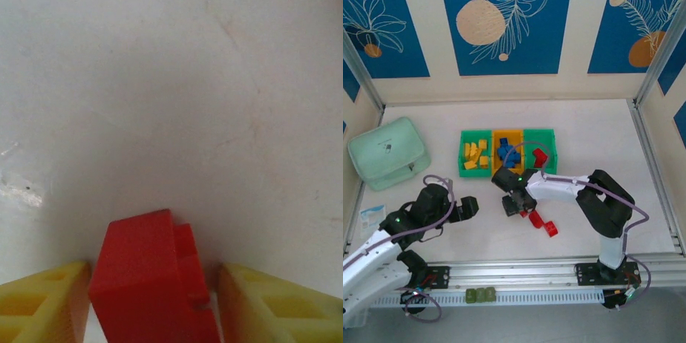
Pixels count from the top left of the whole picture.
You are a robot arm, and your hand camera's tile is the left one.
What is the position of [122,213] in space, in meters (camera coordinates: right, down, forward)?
(-0.015, 0.012, 0.086)

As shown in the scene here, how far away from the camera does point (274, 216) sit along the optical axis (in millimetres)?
89

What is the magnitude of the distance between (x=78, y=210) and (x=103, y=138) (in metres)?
0.02

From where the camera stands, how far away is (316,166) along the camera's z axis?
0.278 feet

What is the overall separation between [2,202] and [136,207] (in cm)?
4.0

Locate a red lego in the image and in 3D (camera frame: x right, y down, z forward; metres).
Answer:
(140, 261), at (-0.007, 0.019, 0.062)

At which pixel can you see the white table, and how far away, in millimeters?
(137, 83), 75 millimeters

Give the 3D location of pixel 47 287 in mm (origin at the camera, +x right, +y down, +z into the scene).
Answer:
(-32, 29, 72)

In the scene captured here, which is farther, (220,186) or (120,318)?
(220,186)

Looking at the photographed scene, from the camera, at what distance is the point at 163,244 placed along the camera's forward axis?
6.6cm

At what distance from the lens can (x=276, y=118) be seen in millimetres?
80

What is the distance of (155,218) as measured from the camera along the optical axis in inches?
3.19

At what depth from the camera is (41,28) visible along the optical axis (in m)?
0.07

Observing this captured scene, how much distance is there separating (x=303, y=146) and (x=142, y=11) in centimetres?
5.6

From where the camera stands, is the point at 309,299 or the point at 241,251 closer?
the point at 309,299

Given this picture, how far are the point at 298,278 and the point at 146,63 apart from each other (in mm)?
80

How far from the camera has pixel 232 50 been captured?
0.07 metres

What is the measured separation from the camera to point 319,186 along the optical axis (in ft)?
0.28

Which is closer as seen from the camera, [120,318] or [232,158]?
[120,318]
